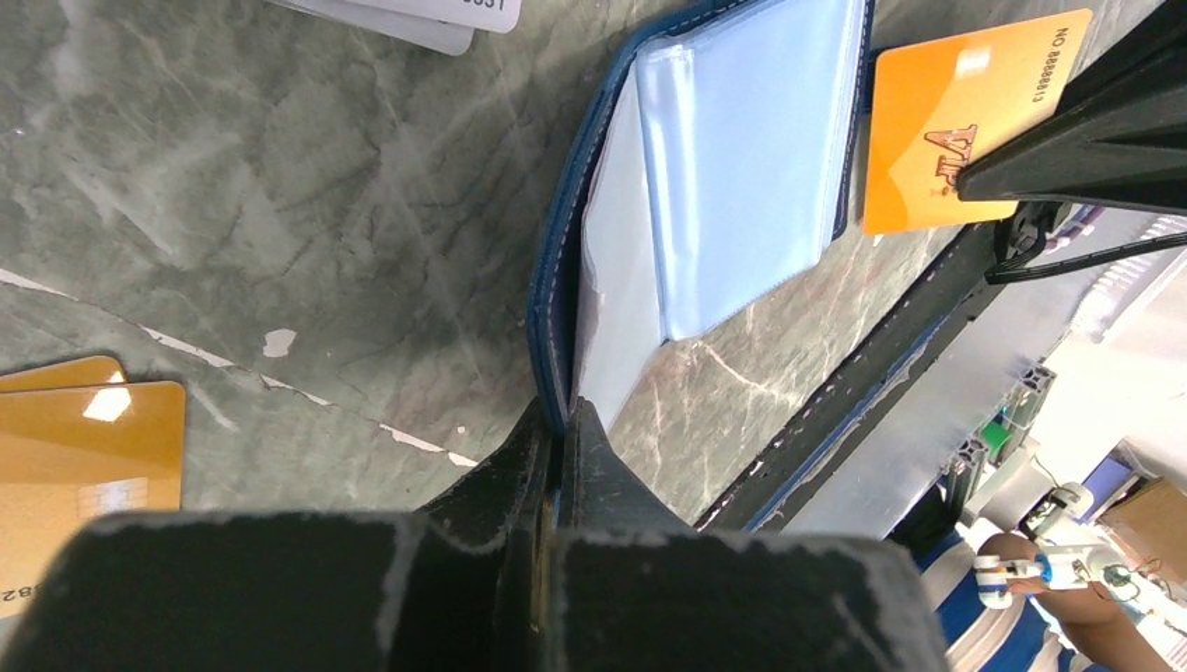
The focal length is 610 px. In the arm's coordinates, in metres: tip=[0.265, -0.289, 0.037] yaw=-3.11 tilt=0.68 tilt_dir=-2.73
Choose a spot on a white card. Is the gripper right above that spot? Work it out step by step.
White card: pixel (447, 38)
Going straight down, the gripper lands at: (509, 352)
Error right in the picture ≈ -0.009 m
Error up in the picture ≈ 0.082 m
Picture right, in the arm's axes = (cos(yaw), sin(yaw)) = (cos(-3.11), sin(-3.11)) = (-1.000, -0.032)
Picture up, in the arm's axes = (-sin(yaw), cos(yaw)) = (0.032, -1.000)
Move = error right · picture right + error up · picture up = -0.009 · (-1.000, -0.032) + 0.082 · (0.032, -1.000) = (0.012, -0.082) m
Goal = tip + move = (0.265, -0.289) + (0.012, -0.082) = (0.277, -0.371) m
Distance to move = √(0.012² + (-0.082)²) = 0.083 m
Lined up (within 0.02 m)? 0.083 ≥ 0.02, so no
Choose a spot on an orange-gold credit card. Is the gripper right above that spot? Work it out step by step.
Orange-gold credit card: pixel (966, 87)
Going straight down, the gripper lands at: (509, 352)
Error right in the picture ≈ 0.149 m
Error up in the picture ≈ 0.055 m
Picture right, in the arm's axes = (cos(yaw), sin(yaw)) = (cos(-3.11), sin(-3.11)) = (-1.000, -0.032)
Picture up, in the arm's axes = (-sin(yaw), cos(yaw)) = (0.032, -1.000)
Move = error right · picture right + error up · picture up = 0.149 · (-1.000, -0.032) + 0.055 · (0.032, -1.000) = (-0.147, -0.060) m
Goal = tip + move = (0.265, -0.289) + (-0.147, -0.060) = (0.118, -0.349) m
Distance to move = √((-0.147)² + (-0.060)²) = 0.159 m
Lined up (within 0.02 m)? 0.159 ≥ 0.02, so no
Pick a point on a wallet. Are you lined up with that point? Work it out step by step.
Wallet: pixel (699, 213)
Going straight down, the gripper lands at: (509, 352)
Error right in the picture ≈ 0.055 m
Error up in the picture ≈ 0.032 m
Picture right, in the arm's axes = (cos(yaw), sin(yaw)) = (cos(-3.11), sin(-3.11)) = (-1.000, -0.032)
Picture up, in the arm's axes = (-sin(yaw), cos(yaw)) = (0.032, -1.000)
Move = error right · picture right + error up · picture up = 0.055 · (-1.000, -0.032) + 0.032 · (0.032, -1.000) = (-0.054, -0.034) m
Goal = tip + move = (0.265, -0.289) + (-0.054, -0.034) = (0.211, -0.323) m
Distance to move = √((-0.054)² + (-0.034)²) = 0.064 m
Lined up (within 0.02 m)? 0.064 ≥ 0.02, so no
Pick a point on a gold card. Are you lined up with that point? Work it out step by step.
Gold card: pixel (93, 440)
Going straight down, the gripper lands at: (509, 352)
Error right in the picture ≈ -0.088 m
Error up in the picture ≈ 0.023 m (measured in the arm's xy plane; from this camera angle, the point appears below the landing spot)
Picture right, in the arm's axes = (cos(yaw), sin(yaw)) = (cos(-3.11), sin(-3.11)) = (-1.000, -0.032)
Picture up, in the arm's axes = (-sin(yaw), cos(yaw)) = (0.032, -1.000)
Move = error right · picture right + error up · picture up = -0.088 · (-1.000, -0.032) + 0.023 · (0.032, -1.000) = (0.089, -0.020) m
Goal = tip + move = (0.265, -0.289) + (0.089, -0.020) = (0.354, -0.309) m
Distance to move = √(0.089² + (-0.020)²) = 0.091 m
Lined up (within 0.02 m)? 0.091 ≥ 0.02, so no
